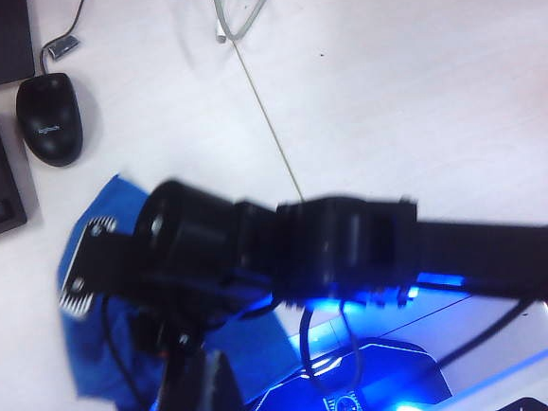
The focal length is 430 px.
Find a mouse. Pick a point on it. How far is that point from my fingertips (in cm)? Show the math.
Where the fingertips would meet: at (211, 357), depth: about 9.5 cm
Mouse: at (48, 115), depth: about 45.1 cm
Ahead = object depth - fingertip depth = 45.1 - 9.5 = 35.6 cm
Right of the fingertips: about -20.5 cm
Down from the fingertips: about -11.1 cm
Straight-line distance = sqrt(ahead^2 + right^2 + down^2) = sqrt(35.6^2 + (-20.5)^2 + (-11.1)^2) = 42.6 cm
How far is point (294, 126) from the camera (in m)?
0.509
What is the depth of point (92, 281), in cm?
30.5
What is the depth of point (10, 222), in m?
0.429
